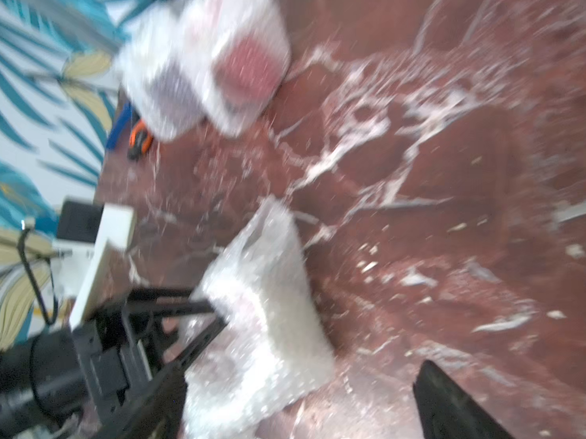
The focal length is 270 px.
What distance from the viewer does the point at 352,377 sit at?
226 mm

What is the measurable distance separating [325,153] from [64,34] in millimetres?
690

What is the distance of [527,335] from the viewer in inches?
6.79

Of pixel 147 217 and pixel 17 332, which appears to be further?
pixel 17 332

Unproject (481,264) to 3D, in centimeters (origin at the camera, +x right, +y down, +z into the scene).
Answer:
(14.0, 3.1, 19.4)

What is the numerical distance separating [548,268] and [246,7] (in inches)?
12.62

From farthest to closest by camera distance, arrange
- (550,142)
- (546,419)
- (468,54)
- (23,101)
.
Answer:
(23,101), (468,54), (550,142), (546,419)

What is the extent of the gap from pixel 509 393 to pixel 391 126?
21.3 cm

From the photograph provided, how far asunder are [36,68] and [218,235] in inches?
22.40

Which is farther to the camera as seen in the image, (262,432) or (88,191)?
(88,191)

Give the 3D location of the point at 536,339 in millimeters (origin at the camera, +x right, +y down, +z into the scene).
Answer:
(160, 74, 170)

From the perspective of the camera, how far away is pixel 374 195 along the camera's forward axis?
249mm

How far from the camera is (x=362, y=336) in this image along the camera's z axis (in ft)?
0.750

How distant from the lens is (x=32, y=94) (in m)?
0.557

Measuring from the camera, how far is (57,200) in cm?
59.5

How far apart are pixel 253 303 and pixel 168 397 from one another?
0.111 metres

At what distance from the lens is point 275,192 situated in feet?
1.030

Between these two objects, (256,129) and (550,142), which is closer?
(550,142)

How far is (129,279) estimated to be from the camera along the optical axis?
0.444 m

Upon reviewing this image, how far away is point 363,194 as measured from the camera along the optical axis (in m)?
0.255

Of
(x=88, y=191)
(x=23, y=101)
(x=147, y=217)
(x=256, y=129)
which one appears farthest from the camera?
(x=88, y=191)

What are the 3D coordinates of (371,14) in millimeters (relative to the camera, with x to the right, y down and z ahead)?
(87, -210, 292)

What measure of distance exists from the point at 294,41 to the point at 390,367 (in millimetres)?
362
